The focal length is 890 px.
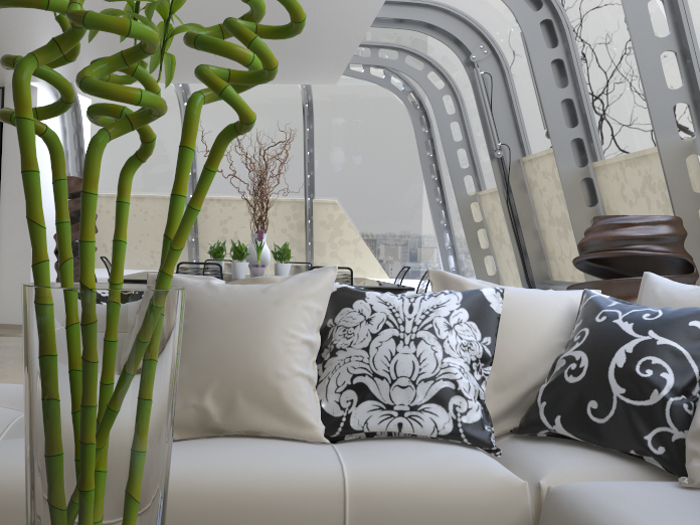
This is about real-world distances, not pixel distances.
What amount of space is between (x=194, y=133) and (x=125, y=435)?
15.6 inches

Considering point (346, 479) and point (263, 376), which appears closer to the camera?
point (346, 479)

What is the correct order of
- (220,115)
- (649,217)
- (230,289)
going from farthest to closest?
(220,115) → (649,217) → (230,289)

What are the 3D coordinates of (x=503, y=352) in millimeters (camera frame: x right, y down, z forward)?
(462, 271, 2691)

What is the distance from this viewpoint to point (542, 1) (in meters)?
6.43

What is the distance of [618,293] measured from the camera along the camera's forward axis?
4.03 m

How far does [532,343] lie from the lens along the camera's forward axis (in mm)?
2710

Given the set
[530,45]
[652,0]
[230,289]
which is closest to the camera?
[230,289]

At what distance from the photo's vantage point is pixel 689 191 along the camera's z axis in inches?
195

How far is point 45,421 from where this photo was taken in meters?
1.06

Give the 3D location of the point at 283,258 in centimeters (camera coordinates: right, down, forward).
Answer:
(-63, -3, 846)

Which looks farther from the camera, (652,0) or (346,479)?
(652,0)

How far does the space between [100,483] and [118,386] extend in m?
0.12

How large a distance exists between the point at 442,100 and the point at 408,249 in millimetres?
2607

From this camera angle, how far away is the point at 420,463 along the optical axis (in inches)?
88.2

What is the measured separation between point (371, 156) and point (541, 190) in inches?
156

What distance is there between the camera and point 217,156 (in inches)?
42.4

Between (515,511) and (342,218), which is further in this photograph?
(342,218)

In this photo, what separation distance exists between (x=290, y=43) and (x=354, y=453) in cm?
624

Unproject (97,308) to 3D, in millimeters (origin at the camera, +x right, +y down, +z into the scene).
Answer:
(-295, 53, 1041)

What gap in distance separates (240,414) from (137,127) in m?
1.49

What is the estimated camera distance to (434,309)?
2616 millimetres

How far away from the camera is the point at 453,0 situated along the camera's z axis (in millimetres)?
7569
